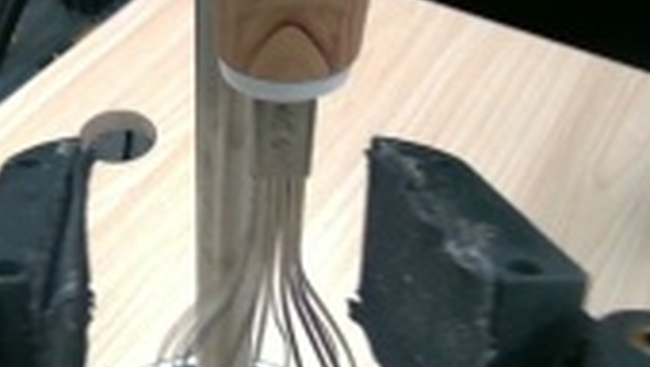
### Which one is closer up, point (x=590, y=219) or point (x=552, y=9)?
Point (x=590, y=219), by the look of it.

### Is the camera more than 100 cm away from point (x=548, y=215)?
No

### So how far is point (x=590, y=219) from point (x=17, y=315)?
That's roughly 47.8 cm.

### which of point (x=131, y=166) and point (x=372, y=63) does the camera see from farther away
Farther: point (x=372, y=63)

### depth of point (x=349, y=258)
Point (x=349, y=258) sits about 47.1 cm away.

